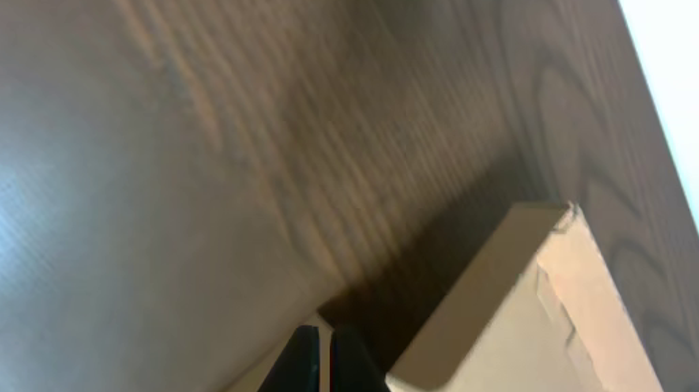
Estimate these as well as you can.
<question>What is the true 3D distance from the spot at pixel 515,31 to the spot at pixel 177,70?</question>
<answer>The vector from the spot at pixel 515,31 to the spot at pixel 177,70 has a length of 25.3 cm.</answer>
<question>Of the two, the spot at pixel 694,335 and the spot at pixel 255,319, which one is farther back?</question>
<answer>Of the two, the spot at pixel 694,335 and the spot at pixel 255,319, the farther is the spot at pixel 694,335.</answer>
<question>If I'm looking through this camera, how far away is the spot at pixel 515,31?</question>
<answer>Seen from the camera, the spot at pixel 515,31 lies at a depth of 34.7 cm.</answer>
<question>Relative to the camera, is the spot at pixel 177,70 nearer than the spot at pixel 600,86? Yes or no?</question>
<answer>Yes.</answer>
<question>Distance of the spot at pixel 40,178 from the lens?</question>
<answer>The camera sees the spot at pixel 40,178 at a depth of 22.6 cm.</answer>
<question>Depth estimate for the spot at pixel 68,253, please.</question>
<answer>Relative to the camera, the spot at pixel 68,253 sits at a depth of 23.7 cm.</answer>
